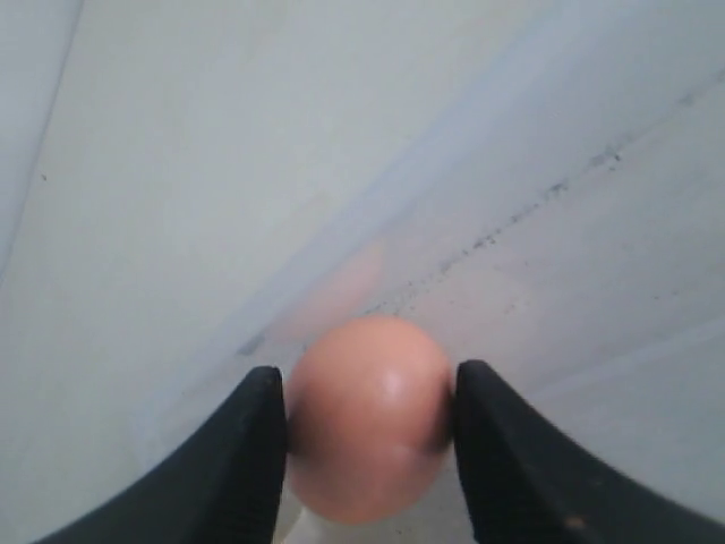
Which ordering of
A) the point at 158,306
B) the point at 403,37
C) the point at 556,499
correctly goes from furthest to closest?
1. the point at 158,306
2. the point at 403,37
3. the point at 556,499

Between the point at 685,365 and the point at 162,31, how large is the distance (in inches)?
7.84

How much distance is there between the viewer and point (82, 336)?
314 mm

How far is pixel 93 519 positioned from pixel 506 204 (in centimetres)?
10.2

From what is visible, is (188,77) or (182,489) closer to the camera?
(182,489)

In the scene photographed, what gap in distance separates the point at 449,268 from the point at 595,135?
0.05m

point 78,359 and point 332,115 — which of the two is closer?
point 332,115

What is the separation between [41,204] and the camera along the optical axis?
317mm

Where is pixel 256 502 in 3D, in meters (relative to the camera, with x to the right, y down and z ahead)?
(-0.013, 0.031, 0.070)

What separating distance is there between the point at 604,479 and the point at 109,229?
0.25m

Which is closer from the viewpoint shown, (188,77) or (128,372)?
(188,77)

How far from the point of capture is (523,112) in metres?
0.12

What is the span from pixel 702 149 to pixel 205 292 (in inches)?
6.95

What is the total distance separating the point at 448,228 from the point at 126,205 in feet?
0.56

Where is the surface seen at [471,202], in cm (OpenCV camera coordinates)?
(2.7, -1.2, 13.7)

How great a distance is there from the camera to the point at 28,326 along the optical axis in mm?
371

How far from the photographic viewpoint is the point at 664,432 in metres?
0.12

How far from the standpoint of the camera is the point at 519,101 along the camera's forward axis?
125mm

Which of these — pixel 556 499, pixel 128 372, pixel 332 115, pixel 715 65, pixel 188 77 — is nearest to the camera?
pixel 556 499

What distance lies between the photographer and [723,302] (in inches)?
4.18

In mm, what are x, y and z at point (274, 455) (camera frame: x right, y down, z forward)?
(-15, 35, 97)

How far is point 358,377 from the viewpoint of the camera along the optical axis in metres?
0.10

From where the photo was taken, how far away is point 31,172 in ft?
1.04
